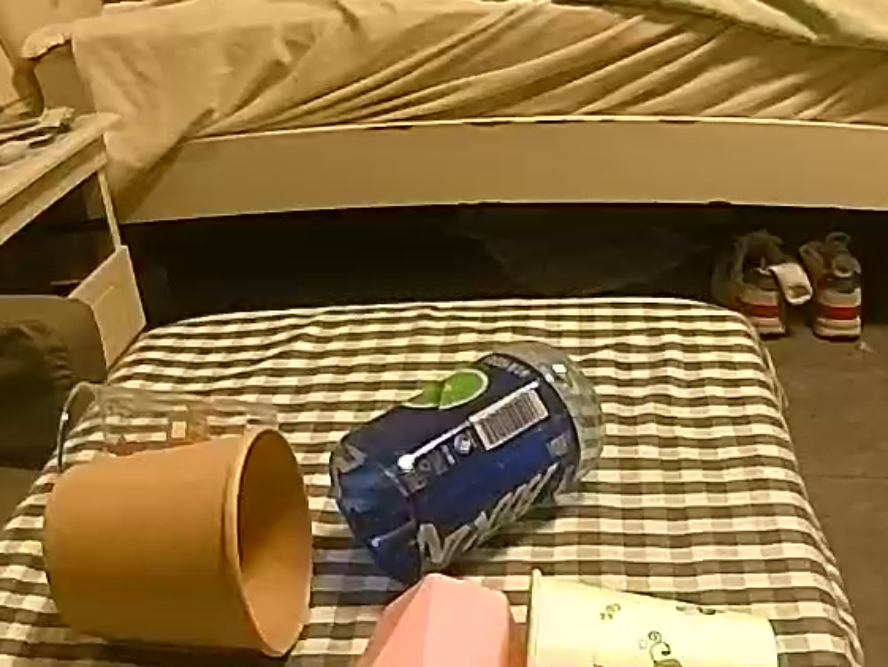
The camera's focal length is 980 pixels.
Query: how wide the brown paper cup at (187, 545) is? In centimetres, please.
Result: Probably around 7.4 cm.
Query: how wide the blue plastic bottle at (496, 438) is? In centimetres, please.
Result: Probably around 6.7 cm.
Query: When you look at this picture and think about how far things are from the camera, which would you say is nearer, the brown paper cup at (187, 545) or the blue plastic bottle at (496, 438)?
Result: The brown paper cup is closer to the camera.
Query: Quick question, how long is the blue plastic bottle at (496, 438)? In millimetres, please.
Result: 122 mm end to end.
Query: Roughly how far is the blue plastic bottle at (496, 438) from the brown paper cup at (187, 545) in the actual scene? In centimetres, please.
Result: Somewhere around 13.4 cm.
